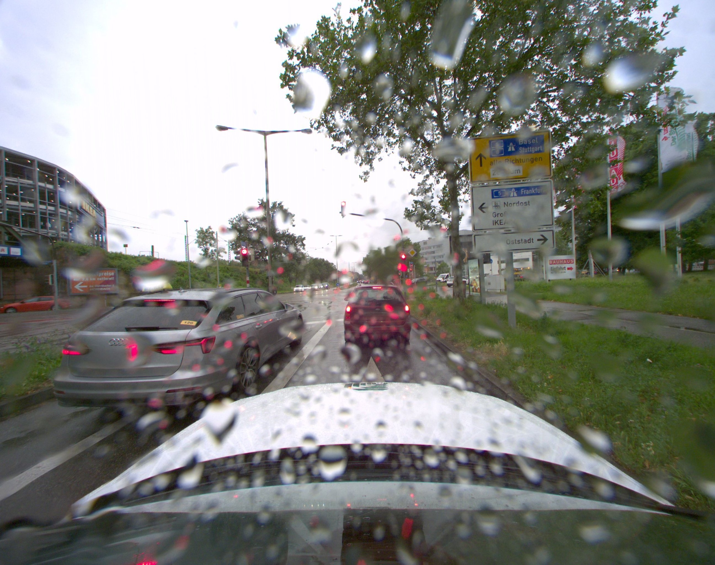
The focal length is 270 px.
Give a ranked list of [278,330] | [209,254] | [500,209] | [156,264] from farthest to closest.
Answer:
[209,254]
[156,264]
[500,209]
[278,330]

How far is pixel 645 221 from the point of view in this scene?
33279 mm

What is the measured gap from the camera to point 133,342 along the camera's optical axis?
2.88 meters

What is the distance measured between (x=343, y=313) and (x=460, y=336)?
319 centimetres

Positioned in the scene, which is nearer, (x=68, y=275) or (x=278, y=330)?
(x=278, y=330)

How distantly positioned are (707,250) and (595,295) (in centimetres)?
491

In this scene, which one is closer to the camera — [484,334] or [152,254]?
[484,334]

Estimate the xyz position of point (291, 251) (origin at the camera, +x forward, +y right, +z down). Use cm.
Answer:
(6402, -1693, -701)

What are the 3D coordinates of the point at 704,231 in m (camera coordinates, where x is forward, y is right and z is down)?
(7.91, 10.11, -1.45)

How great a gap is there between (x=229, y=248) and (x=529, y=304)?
6118 centimetres

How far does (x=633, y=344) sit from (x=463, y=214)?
13.7ft

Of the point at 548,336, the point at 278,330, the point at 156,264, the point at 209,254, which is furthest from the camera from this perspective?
the point at 209,254

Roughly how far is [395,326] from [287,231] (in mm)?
67039

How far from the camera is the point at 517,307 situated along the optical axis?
38.2ft

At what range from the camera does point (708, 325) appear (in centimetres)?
658

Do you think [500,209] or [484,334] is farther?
[500,209]

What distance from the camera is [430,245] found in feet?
23.6

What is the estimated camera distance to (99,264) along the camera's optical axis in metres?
29.7

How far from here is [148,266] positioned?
35700 mm

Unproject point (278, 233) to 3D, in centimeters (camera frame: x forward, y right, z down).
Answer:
(6156, -1927, -1077)

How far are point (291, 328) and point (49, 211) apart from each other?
82090mm

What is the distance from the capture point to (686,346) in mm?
4592

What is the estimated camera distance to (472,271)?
22.9ft
